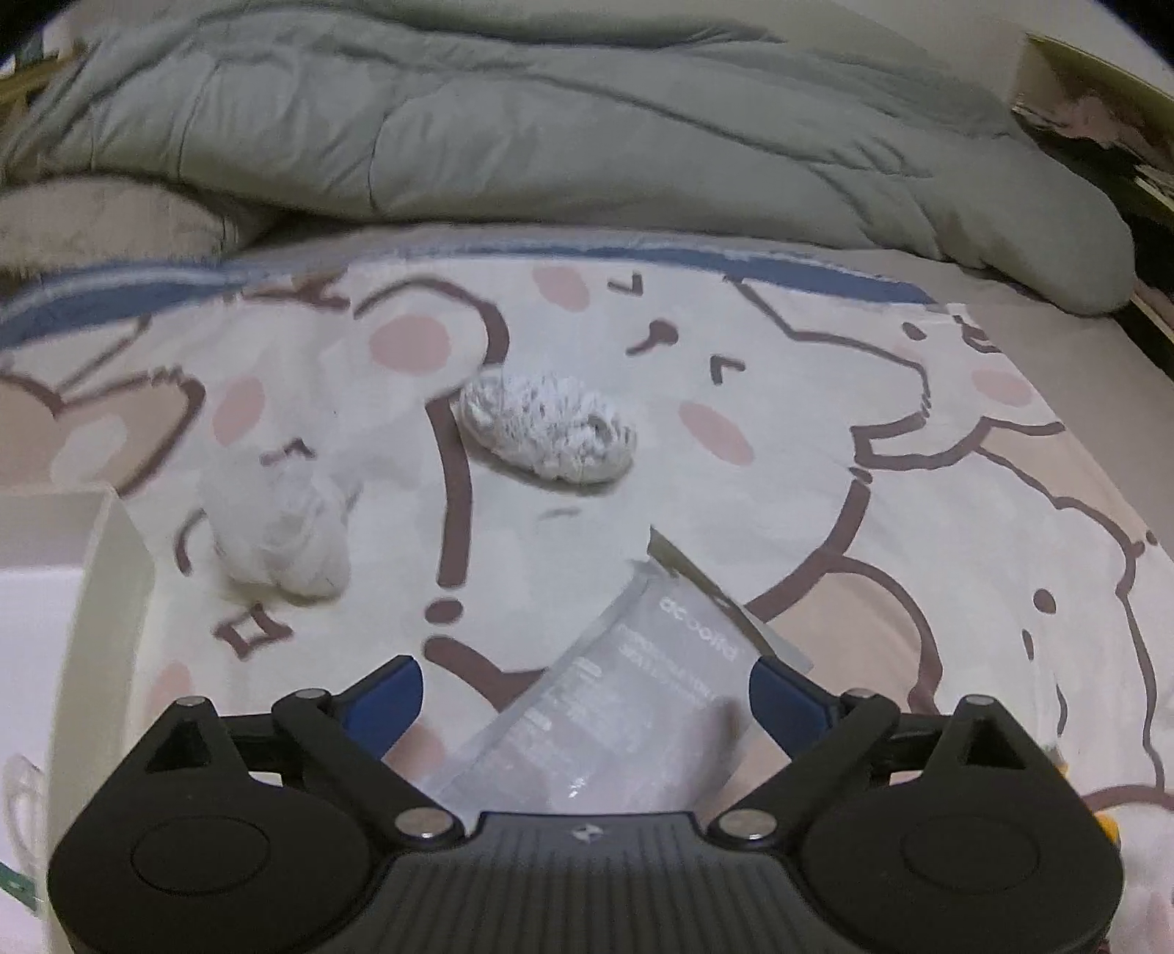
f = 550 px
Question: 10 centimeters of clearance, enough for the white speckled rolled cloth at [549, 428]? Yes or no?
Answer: Yes.

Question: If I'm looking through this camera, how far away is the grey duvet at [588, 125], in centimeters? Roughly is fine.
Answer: 42 centimeters.

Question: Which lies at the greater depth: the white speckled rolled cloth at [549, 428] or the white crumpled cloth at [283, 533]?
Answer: The white speckled rolled cloth.

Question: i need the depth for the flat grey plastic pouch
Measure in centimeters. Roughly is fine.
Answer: 17 centimeters.

